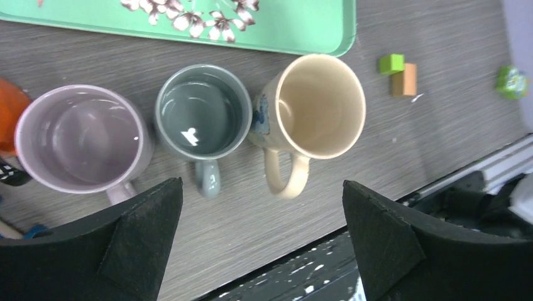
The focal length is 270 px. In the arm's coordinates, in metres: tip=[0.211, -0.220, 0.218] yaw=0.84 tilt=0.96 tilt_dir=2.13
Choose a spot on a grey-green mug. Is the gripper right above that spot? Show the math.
Grey-green mug: pixel (202, 118)
Where the gripper would land: (215, 174)
Gap right in the image ≈ -0.002 m
Gap up in the image ≈ 0.067 m
Image right, in the arm's axes = (cos(yaw), sin(yaw)) = (cos(0.84), sin(0.84)) = (0.667, 0.745)
Image up, in the arm's axes = (-sin(yaw), cos(yaw)) = (-0.745, 0.667)
Move = gap right × image right + gap up × image up = -0.002 × (0.667, 0.745) + 0.067 × (-0.745, 0.667) = (-0.051, 0.043) m
New position = tip + move = (0.211, -0.220) + (-0.051, 0.043) = (0.160, -0.177) m
Length of the move = √((-0.051)² + 0.043²) = 0.067 m
Lined up (within 0.02 m)? 0.067 ≥ 0.02, so no
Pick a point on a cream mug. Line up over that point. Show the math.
Cream mug: pixel (320, 106)
Where the gripper would land: (215, 174)
Gap right in the image ≈ 0.117 m
Gap up in the image ≈ 0.075 m
Image right, in the arm's axes = (cos(yaw), sin(yaw)) = (cos(0.84), sin(0.84)) = (0.667, 0.745)
Image up, in the arm's axes = (-sin(yaw), cos(yaw)) = (-0.745, 0.667)
Move = gap right × image right + gap up × image up = 0.117 × (0.667, 0.745) + 0.075 × (-0.745, 0.667) = (0.022, 0.137) m
New position = tip + move = (0.211, -0.220) + (0.022, 0.137) = (0.233, -0.083) m
Length of the move = √(0.022² + 0.137²) = 0.139 m
Lined up to begin with (within 0.02 m)? 0.139 ≥ 0.02, so no
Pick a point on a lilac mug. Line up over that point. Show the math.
Lilac mug: pixel (82, 137)
Where the gripper would land: (215, 174)
Gap right in the image ≈ -0.130 m
Gap up in the image ≈ 0.039 m
Image right, in the arm's axes = (cos(yaw), sin(yaw)) = (cos(0.84), sin(0.84)) = (0.667, 0.745)
Image up, in the arm's axes = (-sin(yaw), cos(yaw)) = (-0.745, 0.667)
Move = gap right × image right + gap up × image up = -0.130 × (0.667, 0.745) + 0.039 × (-0.745, 0.667) = (-0.116, -0.071) m
New position = tip + move = (0.211, -0.220) + (-0.116, -0.071) = (0.095, -0.291) m
Length of the move = √((-0.116)² + (-0.071)²) = 0.136 m
Lined up to begin with (within 0.02 m)? 0.136 ≥ 0.02, so no
